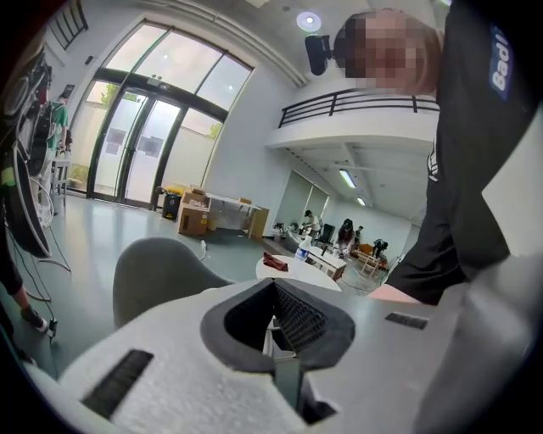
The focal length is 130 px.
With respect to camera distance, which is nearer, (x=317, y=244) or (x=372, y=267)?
(x=372, y=267)

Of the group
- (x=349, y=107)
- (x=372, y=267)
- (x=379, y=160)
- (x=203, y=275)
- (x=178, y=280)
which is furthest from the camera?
(x=372, y=267)

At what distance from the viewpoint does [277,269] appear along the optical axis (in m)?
0.64

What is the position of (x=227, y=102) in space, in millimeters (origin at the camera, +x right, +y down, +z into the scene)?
(-1098, -2876, 2502)

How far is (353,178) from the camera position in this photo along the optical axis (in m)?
3.43

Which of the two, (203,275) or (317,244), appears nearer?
(203,275)

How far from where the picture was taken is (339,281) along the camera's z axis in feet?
8.65

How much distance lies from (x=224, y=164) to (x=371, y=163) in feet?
11.35

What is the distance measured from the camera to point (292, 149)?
11.627 feet

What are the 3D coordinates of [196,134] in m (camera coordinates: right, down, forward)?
(-1.716, -1.876, 2.397)

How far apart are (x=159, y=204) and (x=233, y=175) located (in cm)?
189.4

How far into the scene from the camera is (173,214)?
2325mm

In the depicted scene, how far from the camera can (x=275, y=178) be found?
383.9 cm

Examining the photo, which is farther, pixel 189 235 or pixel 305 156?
pixel 305 156

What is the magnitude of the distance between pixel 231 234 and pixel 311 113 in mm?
3416

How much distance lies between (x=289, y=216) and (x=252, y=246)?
249.3 centimetres

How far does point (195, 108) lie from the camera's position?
213.5cm

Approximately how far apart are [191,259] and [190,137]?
10.304ft

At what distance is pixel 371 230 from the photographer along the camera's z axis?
4938 millimetres

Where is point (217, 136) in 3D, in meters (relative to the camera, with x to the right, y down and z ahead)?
(-1.296, -1.933, 2.665)

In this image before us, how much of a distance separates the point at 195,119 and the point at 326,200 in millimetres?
5966

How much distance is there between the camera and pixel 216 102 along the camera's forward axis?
2.37 meters

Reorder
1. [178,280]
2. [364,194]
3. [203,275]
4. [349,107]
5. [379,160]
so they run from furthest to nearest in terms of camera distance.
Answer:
[364,194]
[379,160]
[349,107]
[203,275]
[178,280]
